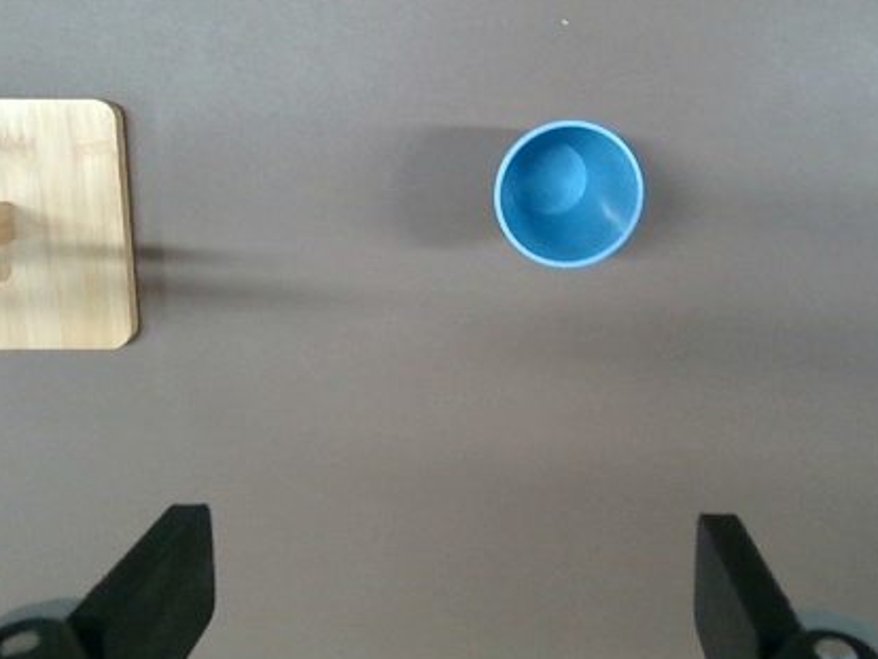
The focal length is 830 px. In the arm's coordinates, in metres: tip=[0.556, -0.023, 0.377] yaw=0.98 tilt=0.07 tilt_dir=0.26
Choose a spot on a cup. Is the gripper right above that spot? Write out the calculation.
Cup: at (571, 193)
Where the gripper would land: (460, 264)
Error right in the image ≈ 0.074 m
Error up in the image ≈ 0.046 m
Image right, in the arm's axes = (cos(yaw), sin(yaw)) = (cos(0.98), sin(0.98)) = (0.557, 0.830)
Image up, in the arm's axes = (-sin(yaw), cos(yaw)) = (-0.830, 0.557)
Move = error right × image right + error up × image up = 0.074 × (0.557, 0.830) + 0.046 × (-0.830, 0.557) = (0.003, 0.087) m
New position = tip + move = (0.556, -0.023) + (0.003, 0.087) = (0.559, 0.064) m
Length of the move = √(0.003² + 0.087²) = 0.087 m
Lined up (within 0.02 m)? 0.087 ≥ 0.02, so no
